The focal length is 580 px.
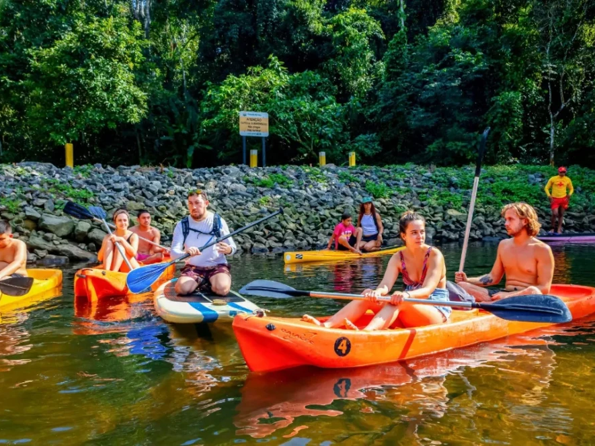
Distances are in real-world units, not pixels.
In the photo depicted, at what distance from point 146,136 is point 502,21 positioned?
14233 mm

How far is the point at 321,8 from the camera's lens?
23.4m

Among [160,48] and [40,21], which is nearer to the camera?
[40,21]

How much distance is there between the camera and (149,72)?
24.0 m

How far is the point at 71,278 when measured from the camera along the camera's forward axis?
912 cm

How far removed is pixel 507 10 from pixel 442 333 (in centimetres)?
1896

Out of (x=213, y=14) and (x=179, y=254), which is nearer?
(x=179, y=254)

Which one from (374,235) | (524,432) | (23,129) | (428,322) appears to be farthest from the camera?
(23,129)

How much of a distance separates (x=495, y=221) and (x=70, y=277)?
10439 mm

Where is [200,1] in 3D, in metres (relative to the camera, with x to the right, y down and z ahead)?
(-4.26, -9.68, 25.38)

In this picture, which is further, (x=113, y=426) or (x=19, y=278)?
(x=19, y=278)

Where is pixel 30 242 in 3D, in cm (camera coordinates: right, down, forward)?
(-522, 37, 1135)

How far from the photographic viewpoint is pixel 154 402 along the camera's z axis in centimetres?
364

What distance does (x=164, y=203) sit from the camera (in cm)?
1342

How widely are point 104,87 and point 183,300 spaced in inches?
614

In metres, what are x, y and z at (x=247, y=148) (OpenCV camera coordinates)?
(-1.87, -2.79, 21.58)

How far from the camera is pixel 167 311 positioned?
17.7ft

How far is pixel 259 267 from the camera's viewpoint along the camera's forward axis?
400 inches

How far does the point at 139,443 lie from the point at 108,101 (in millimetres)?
17999

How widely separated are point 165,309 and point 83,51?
16.1 m

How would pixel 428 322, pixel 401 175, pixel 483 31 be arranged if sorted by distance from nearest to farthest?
pixel 428 322, pixel 401 175, pixel 483 31

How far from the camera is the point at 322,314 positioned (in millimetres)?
6137

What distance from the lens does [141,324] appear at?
19.3 ft
